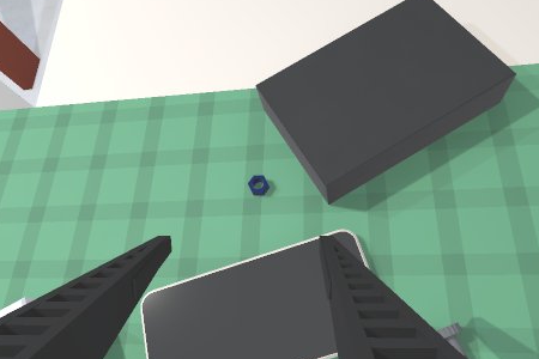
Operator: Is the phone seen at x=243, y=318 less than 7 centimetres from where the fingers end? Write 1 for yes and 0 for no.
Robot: 0
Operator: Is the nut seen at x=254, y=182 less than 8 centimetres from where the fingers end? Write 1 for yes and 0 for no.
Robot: 0
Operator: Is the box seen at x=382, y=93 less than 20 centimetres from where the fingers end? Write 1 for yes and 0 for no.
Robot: 1
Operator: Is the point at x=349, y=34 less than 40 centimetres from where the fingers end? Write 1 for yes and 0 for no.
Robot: 1
